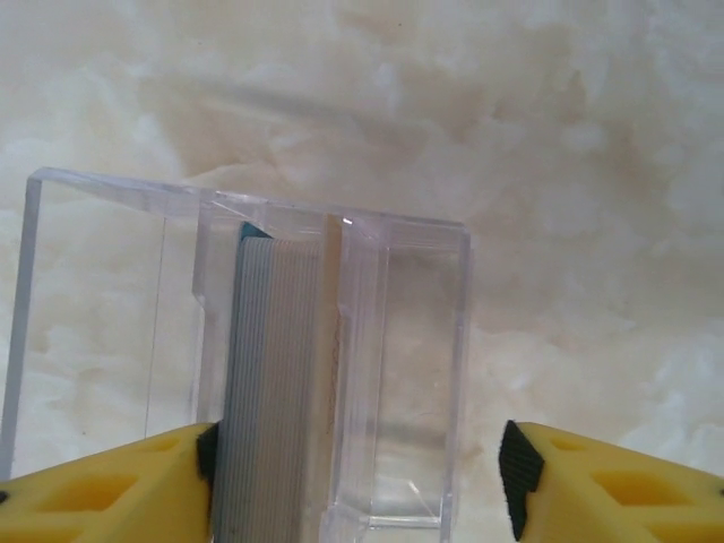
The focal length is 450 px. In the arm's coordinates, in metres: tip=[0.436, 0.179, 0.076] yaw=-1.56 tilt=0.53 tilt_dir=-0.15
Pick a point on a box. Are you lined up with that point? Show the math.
Box: at (403, 373)
Where the gripper would land: (346, 388)
Gap right in the image ≈ 0.021 m
Gap up in the image ≈ 0.005 m
Image right, in the arm's axes = (cos(yaw), sin(yaw)) = (cos(-1.56), sin(-1.56)) = (0.011, -1.000)
Image up, in the arm's axes = (-sin(yaw), cos(yaw)) = (1.000, 0.011)
Move = gap right × image right + gap up × image up = 0.021 × (0.011, -1.000) + 0.005 × (1.000, 0.011) = (0.005, -0.021) m
Goal = tip + move = (0.436, 0.179) + (0.005, -0.021) = (0.441, 0.158) m
Distance to move = √(0.005² + (-0.021)²) = 0.022 m
Lined up (within 0.02 m)? 0.022 ≥ 0.02, so no
